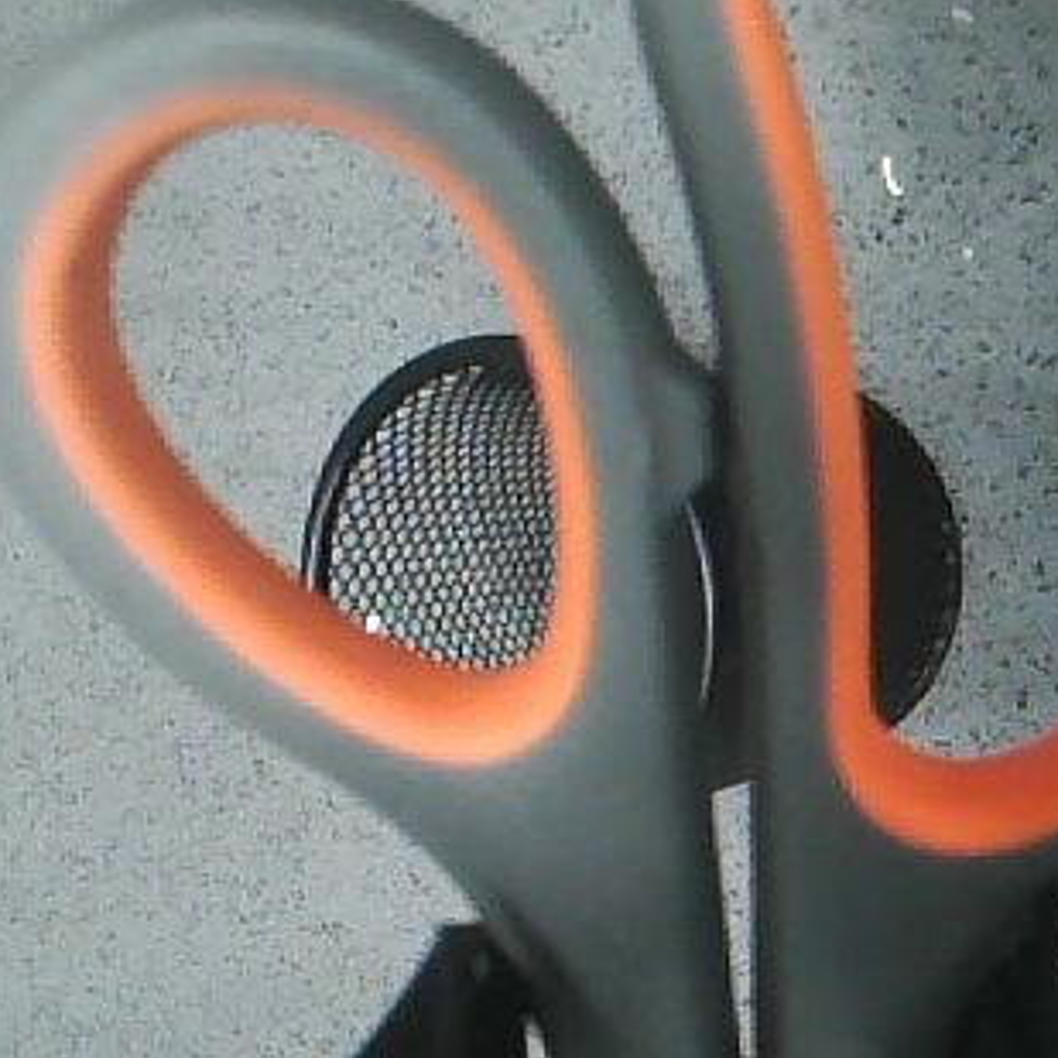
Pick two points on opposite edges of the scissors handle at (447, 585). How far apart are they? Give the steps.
Actual span ≈ 3.8 cm
Edge pixels: (264, 730), (708, 380)
Span in pixels = √((708 - 264)² + (730 - 380)²) = 565 px
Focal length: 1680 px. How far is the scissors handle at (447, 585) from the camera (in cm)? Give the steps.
Distance from the camera = focal length × actual span / span in pixels = 1680 × 3.8 / 565 = 11.3 cm
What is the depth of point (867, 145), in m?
0.343
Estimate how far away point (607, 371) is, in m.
0.100
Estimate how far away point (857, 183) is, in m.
0.345
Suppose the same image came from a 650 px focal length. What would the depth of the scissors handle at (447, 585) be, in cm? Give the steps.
Distance from the camera = focal length × actual span / span in pixels = 650 × 3.8 / 565 = 4.4 cm
